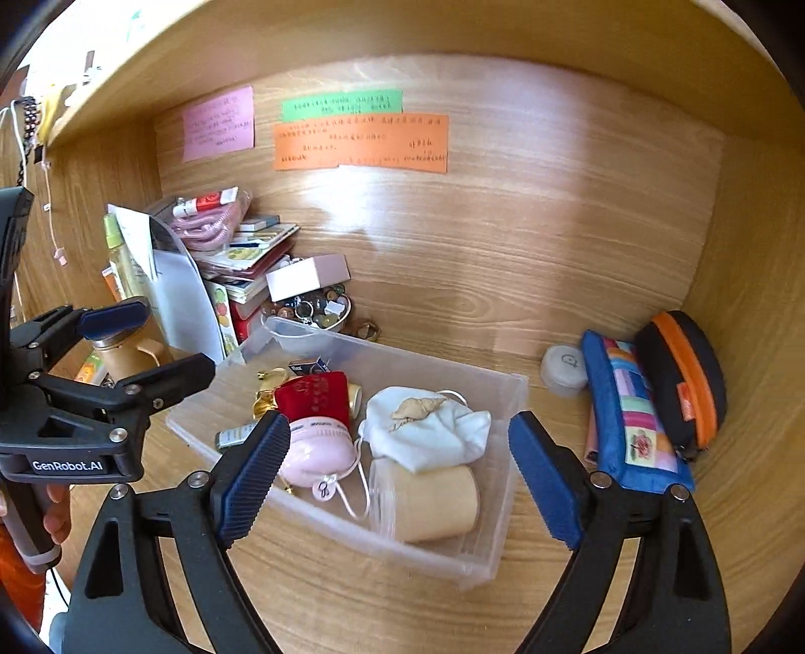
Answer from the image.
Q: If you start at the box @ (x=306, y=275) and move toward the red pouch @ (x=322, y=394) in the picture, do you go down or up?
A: down
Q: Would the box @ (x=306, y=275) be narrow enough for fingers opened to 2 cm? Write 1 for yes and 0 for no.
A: 0
